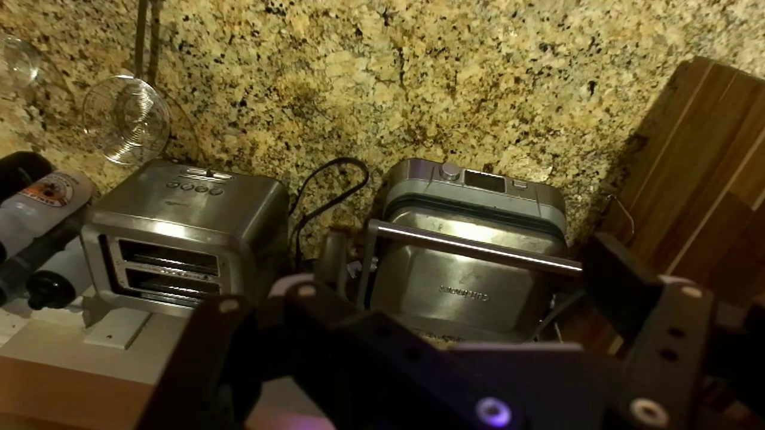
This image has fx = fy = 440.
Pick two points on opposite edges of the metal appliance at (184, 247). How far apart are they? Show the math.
True size ~ 24.2 cm
Endpoints: (174, 314), (197, 168)
Apparent size = sqrt((197 - 174)**2 + (314 - 168)**2) = 148 px
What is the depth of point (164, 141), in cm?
73.7
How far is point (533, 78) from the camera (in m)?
0.636
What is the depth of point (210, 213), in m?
0.656
